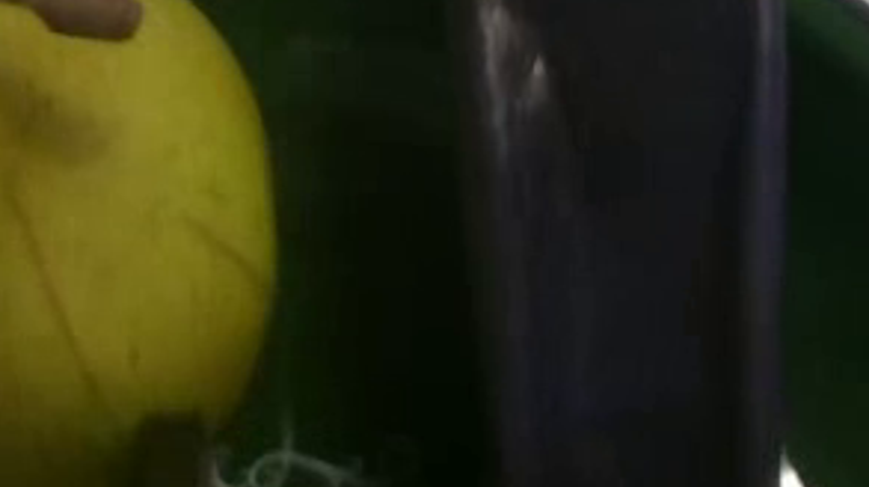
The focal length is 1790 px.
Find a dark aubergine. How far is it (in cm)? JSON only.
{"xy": [615, 19], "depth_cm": 19.4}
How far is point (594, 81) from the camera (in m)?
0.195
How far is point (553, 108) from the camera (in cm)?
19.6
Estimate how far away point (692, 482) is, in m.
0.192
